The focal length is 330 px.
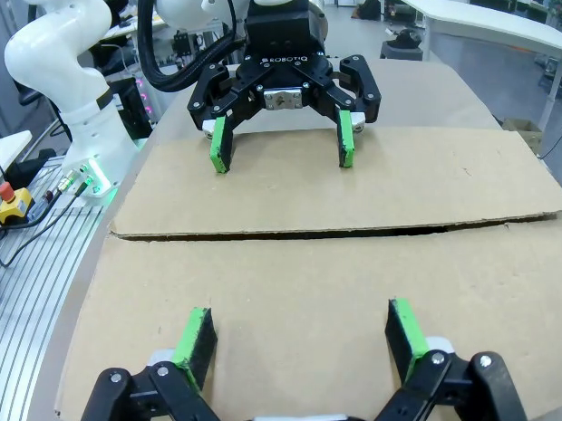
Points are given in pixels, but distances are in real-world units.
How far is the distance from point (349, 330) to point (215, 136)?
0.163m

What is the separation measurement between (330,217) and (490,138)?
18.0 centimetres

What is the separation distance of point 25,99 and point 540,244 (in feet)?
7.352

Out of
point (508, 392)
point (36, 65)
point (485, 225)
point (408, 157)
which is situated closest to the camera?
point (508, 392)

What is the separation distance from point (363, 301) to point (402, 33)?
211.1cm

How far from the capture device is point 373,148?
24.7cm

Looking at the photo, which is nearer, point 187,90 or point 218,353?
point 218,353

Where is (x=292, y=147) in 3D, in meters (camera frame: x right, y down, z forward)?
(0.009, -0.050, 0.257)

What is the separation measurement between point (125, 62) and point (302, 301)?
7.307ft

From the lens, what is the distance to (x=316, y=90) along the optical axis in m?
0.246

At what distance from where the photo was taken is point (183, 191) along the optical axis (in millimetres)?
231

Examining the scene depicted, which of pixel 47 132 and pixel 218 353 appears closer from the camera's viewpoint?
pixel 218 353

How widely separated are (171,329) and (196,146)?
0.167 m

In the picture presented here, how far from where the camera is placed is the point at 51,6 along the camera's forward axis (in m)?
0.376

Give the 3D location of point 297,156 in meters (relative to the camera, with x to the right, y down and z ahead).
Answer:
(0.013, -0.041, 0.248)

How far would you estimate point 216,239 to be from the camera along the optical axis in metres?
0.205

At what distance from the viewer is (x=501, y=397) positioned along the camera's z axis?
0.064 metres

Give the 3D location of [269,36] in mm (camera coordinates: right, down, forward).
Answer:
(-9, -141, 240)

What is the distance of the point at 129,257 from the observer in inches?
7.56

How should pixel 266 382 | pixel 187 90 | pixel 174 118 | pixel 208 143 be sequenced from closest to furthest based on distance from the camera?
1. pixel 266 382
2. pixel 208 143
3. pixel 174 118
4. pixel 187 90

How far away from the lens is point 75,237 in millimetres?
564

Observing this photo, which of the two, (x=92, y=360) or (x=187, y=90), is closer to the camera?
(x=92, y=360)

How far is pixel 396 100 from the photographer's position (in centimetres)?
51.4
